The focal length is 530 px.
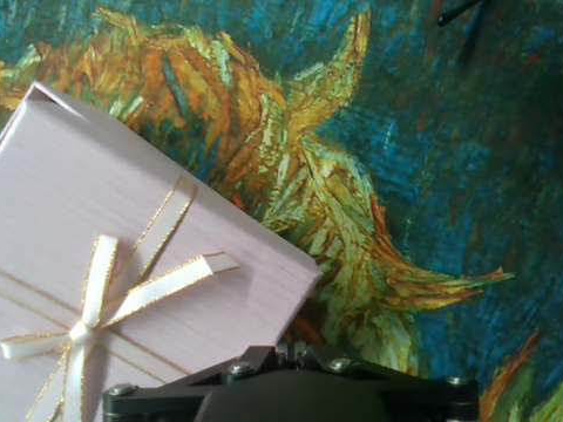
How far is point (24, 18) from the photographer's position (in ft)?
1.21

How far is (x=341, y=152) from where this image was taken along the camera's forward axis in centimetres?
31.0

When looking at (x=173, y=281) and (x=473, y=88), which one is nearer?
(x=173, y=281)

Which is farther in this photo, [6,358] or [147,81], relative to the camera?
[147,81]

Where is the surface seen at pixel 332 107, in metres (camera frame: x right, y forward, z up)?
(0.030, 0.315, 0.062)

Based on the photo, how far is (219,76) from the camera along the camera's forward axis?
334 mm

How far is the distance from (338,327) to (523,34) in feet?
0.64

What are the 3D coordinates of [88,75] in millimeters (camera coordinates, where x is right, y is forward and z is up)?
(-127, 355, 89)

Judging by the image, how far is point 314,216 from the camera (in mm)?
310

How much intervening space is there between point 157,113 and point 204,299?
0.15 m

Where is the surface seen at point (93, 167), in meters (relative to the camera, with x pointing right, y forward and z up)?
(-0.081, 0.233, 0.019)

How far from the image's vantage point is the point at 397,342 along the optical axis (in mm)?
297

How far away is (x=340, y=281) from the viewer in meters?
0.31

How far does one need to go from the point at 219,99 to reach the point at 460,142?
0.485 ft

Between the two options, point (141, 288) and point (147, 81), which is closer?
point (141, 288)

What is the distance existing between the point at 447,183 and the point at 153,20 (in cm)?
21.3

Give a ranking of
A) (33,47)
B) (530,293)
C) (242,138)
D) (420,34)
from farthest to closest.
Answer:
(33,47) > (242,138) > (420,34) > (530,293)

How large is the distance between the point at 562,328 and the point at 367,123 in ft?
0.50

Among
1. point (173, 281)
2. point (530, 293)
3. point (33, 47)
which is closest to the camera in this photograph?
point (173, 281)

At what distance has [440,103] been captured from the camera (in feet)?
0.98

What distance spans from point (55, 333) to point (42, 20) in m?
0.23

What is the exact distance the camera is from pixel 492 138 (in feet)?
0.96

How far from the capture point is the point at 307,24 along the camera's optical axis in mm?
322
